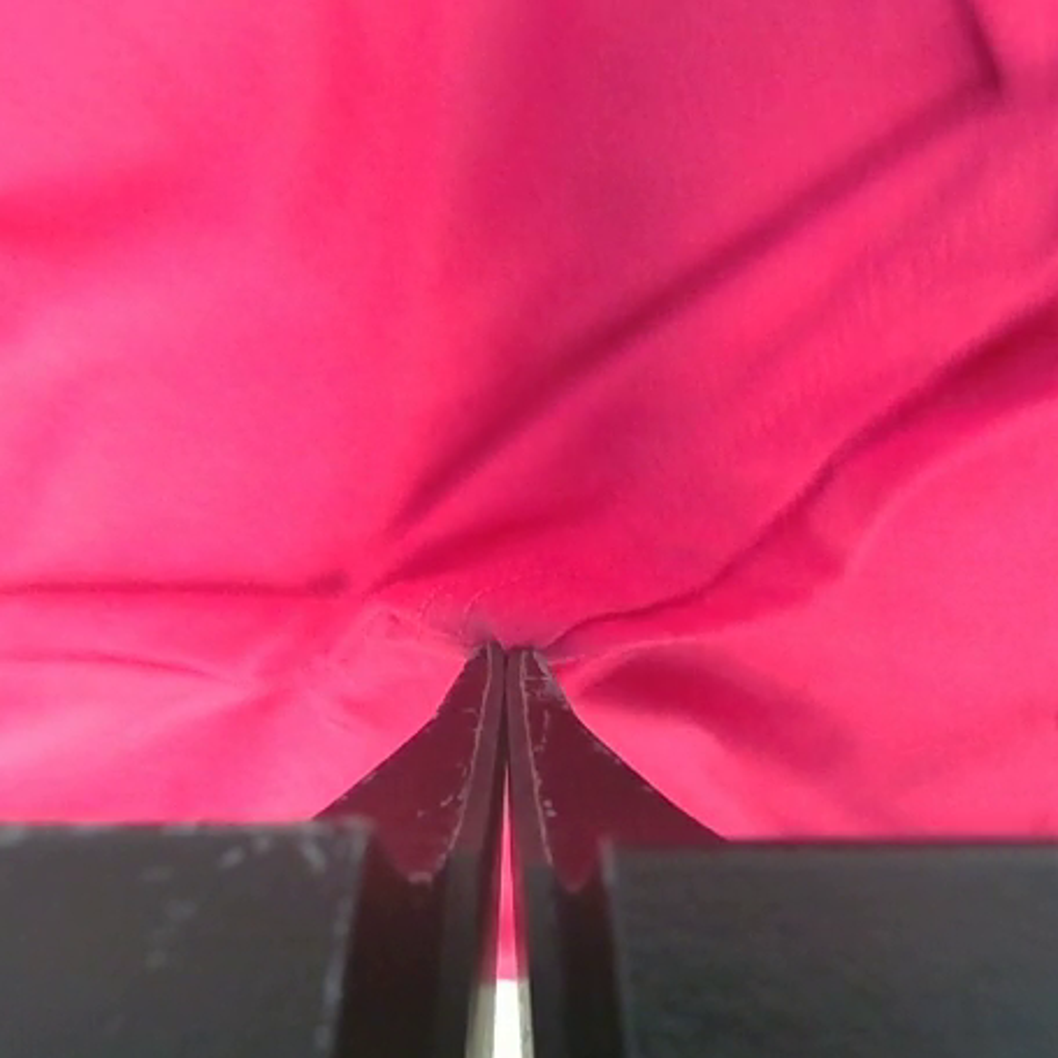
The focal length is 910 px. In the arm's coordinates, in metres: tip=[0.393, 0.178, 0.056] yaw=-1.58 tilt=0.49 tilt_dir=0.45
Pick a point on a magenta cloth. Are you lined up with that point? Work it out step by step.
Magenta cloth: pixel (766, 356)
Where the gripper would land: (557, 565)
Offset right in the picture ≈ 0.037 m
Offset up in the picture ≈ 0.043 m
Picture right, in the arm's axes = (cos(yaw), sin(yaw)) = (cos(-1.58), sin(-1.58)) = (-0.009, -1.000)
Picture up, in the arm's axes = (-sin(yaw), cos(yaw)) = (1.000, -0.009)
Move = offset right × picture right + offset up × picture up = 0.037 × (-0.009, -1.000) + 0.043 × (1.000, -0.009) = (0.043, -0.037) m
Target = tip + move = (0.393, 0.178) + (0.043, -0.037) = (0.436, 0.141) m
Distance to move = √(0.043² + (-0.037)²) = 0.057 m
Lined up (within 0.02 m)? 0.057 ≥ 0.02, so no
